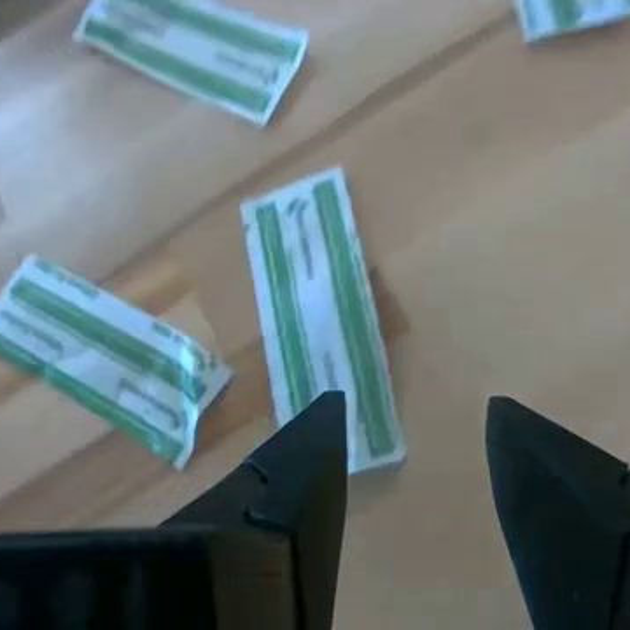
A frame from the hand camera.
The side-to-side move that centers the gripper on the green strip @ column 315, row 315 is 0.03 meters left.
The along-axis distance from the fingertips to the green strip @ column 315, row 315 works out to 0.06 meters.
